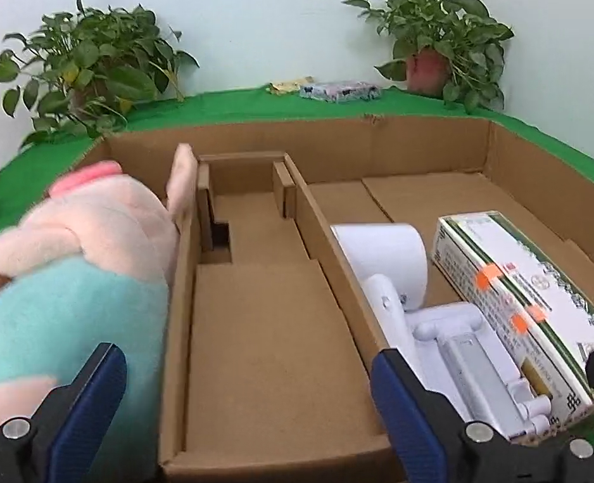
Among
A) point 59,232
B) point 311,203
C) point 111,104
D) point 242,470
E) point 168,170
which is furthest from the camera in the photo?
point 111,104

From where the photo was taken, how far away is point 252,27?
0.925m

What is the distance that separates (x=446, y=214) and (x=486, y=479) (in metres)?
0.317

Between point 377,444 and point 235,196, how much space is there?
9.48 inches

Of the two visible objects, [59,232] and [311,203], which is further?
[311,203]

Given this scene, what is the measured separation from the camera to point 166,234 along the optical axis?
183 millimetres

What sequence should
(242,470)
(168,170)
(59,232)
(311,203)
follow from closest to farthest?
(242,470) < (59,232) < (311,203) < (168,170)

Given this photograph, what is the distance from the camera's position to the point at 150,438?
0.359 ft

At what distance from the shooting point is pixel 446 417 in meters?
0.080

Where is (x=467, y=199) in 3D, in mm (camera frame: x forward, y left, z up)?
(378, -179, 43)

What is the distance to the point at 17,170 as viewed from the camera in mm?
535

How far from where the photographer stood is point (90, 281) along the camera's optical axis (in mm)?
117

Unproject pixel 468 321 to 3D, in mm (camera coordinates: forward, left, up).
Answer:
(196, -95, -43)

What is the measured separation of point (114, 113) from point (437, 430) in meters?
0.846

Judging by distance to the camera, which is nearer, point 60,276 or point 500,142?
point 60,276

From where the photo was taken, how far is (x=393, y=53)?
36.22 inches

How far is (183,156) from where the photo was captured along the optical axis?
0.212 m

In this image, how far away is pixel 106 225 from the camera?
0.134 meters

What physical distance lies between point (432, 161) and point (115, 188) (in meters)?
0.356

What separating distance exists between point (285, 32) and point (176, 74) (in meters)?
0.317

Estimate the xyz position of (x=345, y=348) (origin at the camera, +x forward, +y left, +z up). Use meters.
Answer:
(0.150, -0.020, -0.042)

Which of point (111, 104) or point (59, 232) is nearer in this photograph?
point (59, 232)

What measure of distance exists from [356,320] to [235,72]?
0.984 metres
